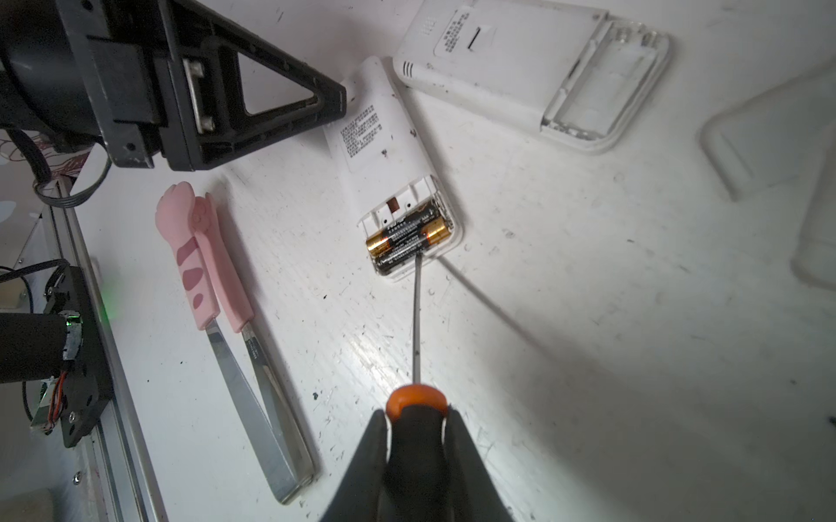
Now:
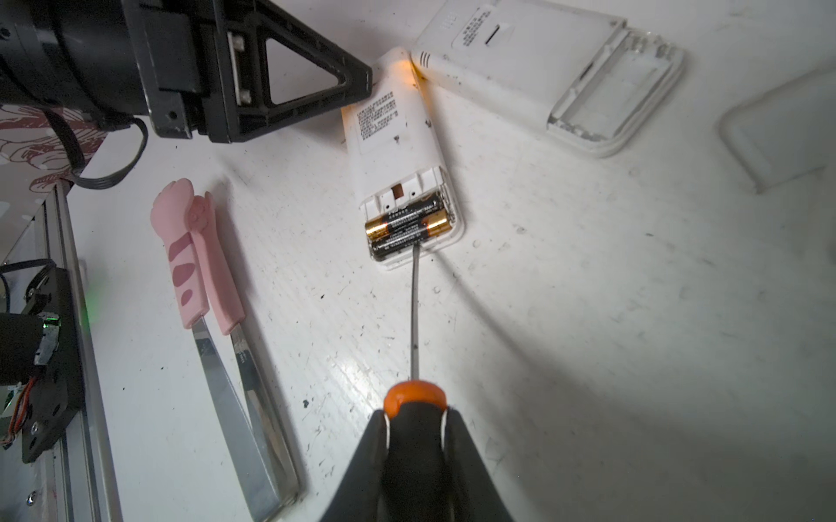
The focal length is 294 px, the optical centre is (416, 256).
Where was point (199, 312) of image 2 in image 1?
[211, 315]
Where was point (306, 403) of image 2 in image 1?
[315, 396]
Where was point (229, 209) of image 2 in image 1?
[230, 210]
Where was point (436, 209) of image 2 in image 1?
[434, 217]
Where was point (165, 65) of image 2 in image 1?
moved
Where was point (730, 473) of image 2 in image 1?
[690, 459]
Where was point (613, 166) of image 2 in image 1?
[599, 171]
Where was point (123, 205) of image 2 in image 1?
[127, 204]
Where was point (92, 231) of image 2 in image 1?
[100, 229]
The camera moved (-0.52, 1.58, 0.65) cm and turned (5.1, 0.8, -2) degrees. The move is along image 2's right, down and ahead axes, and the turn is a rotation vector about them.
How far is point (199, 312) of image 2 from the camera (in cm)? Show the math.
Same point in image 1: (211, 315)
Lens distortion: small
Corrected for the turn = (211, 315) rotated by (-5.1, -0.8, 2) degrees = (198, 336)
Disparity in y = 336 − 312 = 24 px
Pixels from centre = 336 − 256 = 80 px
Depth = (focal length × move down − pixels from centre × move ahead) / disparity = (294 × 1.58 − 80 × 0.65) / 24 = (464.52 − 52) / 24 = 412.52 / 24 = 17.2 cm
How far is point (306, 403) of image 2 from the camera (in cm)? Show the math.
Same point in image 1: (315, 396)
Lens distortion: small, but non-square pixels can throw off triangulation
Depth ≈ 16.1 cm
